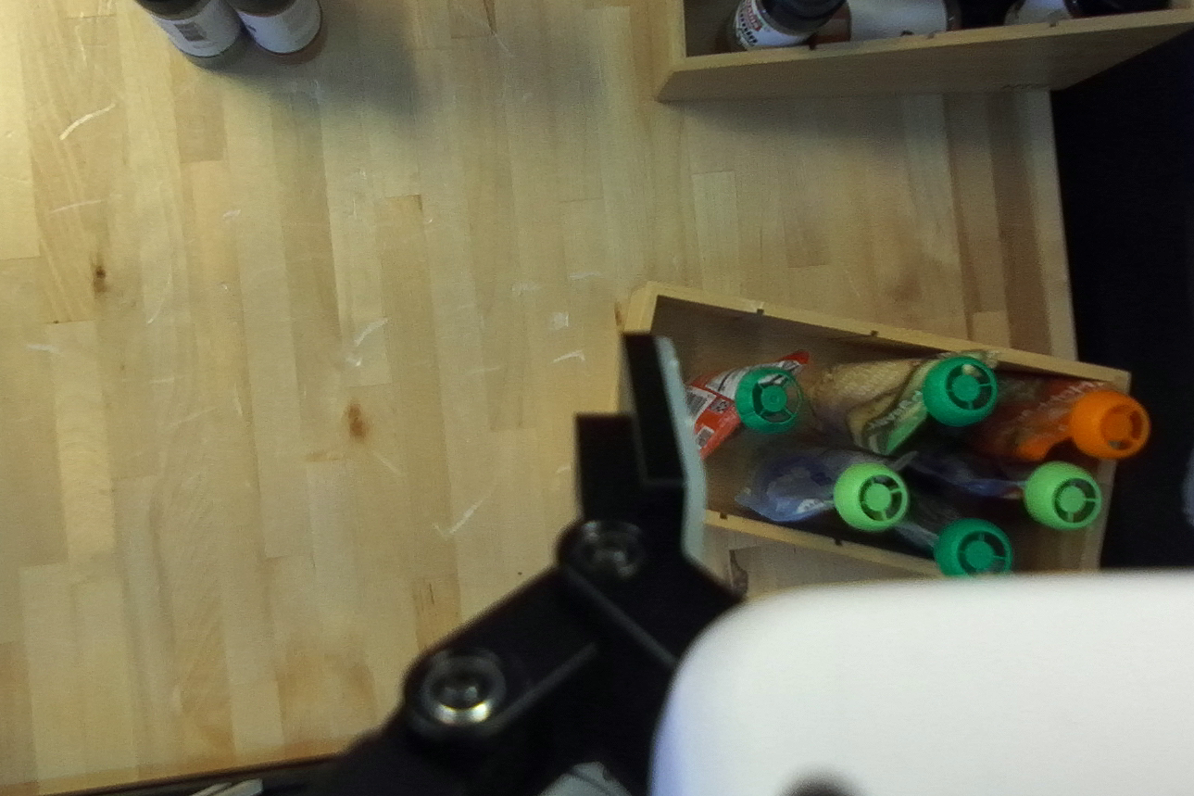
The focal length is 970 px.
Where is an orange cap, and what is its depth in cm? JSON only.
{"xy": [1109, 420], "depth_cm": 45.0}
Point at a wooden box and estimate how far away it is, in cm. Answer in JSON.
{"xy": [726, 329], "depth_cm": 60.5}
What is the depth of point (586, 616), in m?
0.110
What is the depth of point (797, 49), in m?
0.534
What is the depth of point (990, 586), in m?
0.093
